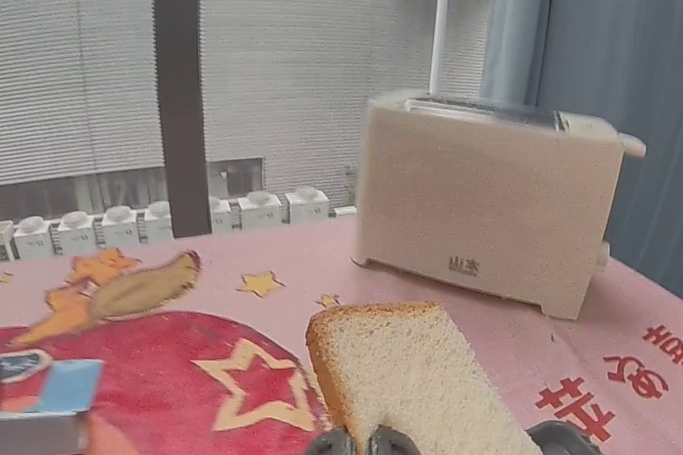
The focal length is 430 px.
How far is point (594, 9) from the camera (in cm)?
77.6
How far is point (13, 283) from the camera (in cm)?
32.6
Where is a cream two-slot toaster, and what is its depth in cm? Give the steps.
Pixel: (473, 196)
Edge pixels: (360, 157), (605, 226)
Apparent span = √((605 − 360)² + (226 − 157)²) = 255 px
Physical span ≈ 21.7 cm
Distance = focal length × physical span / apparent span = 430 × 21.7 / 255 = 36.6 cm
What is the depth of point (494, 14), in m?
0.835
